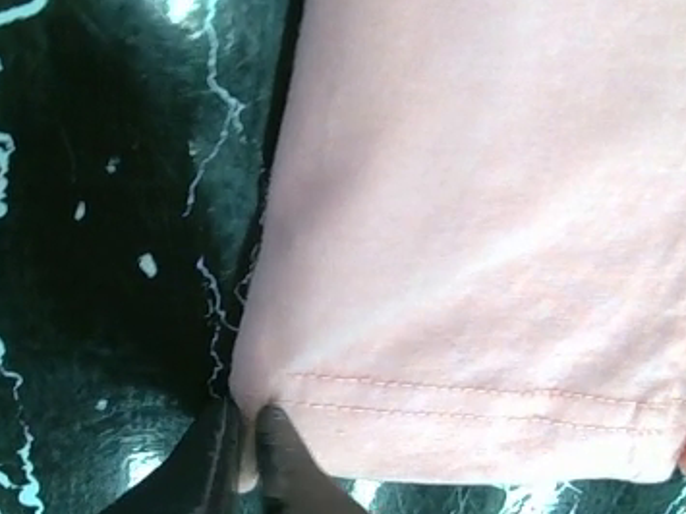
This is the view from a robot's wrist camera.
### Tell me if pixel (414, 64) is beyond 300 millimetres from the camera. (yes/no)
No

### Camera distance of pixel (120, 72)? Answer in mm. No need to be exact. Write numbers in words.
One hundred fifteen millimetres

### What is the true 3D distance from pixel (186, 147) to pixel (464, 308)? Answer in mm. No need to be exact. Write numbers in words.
Sixty-two millimetres

